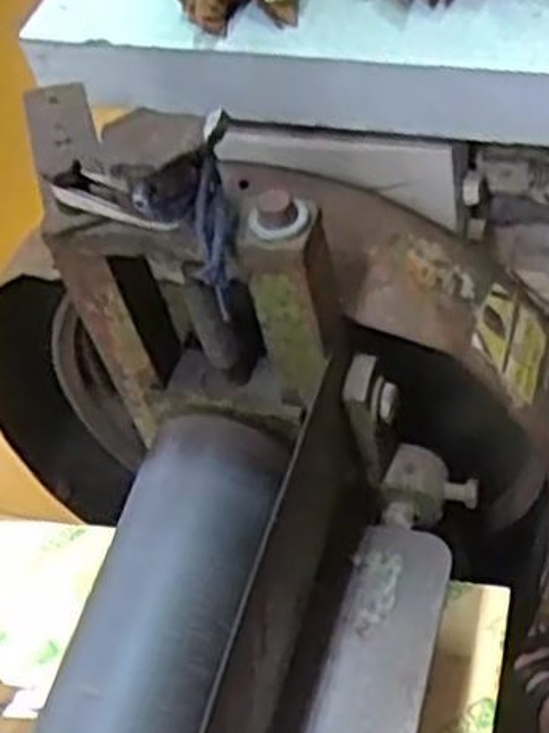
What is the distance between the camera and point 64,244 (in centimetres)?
44.9

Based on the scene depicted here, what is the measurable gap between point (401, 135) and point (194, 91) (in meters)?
0.104

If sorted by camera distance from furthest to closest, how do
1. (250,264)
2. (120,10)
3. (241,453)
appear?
(120,10), (241,453), (250,264)

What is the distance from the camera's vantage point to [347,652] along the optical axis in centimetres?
47.3

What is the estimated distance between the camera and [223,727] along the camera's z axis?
409mm

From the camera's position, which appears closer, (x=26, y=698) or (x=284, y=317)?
(x=284, y=317)

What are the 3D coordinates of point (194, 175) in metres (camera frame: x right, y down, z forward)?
(-0.029, -0.072, 0.412)

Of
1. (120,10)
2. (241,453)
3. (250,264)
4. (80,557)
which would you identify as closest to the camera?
(250,264)

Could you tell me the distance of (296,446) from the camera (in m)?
0.480

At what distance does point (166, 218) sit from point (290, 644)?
7.43 inches

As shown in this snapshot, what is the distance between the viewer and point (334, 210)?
50.3 centimetres

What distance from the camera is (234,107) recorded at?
0.532 m

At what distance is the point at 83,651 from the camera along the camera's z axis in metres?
0.408

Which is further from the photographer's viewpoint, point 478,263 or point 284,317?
point 478,263

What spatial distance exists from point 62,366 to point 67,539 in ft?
0.362

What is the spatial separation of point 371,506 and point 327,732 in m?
0.122

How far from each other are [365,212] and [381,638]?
0.204m

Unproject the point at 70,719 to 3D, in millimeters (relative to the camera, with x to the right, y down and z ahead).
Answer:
(-78, 135, 391)

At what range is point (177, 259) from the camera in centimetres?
43.4

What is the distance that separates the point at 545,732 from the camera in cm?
91.0

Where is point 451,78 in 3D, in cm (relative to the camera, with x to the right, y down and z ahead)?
(7.9, -12.6, 46.7)

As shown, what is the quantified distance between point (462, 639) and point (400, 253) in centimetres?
21.4

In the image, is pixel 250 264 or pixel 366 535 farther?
pixel 366 535
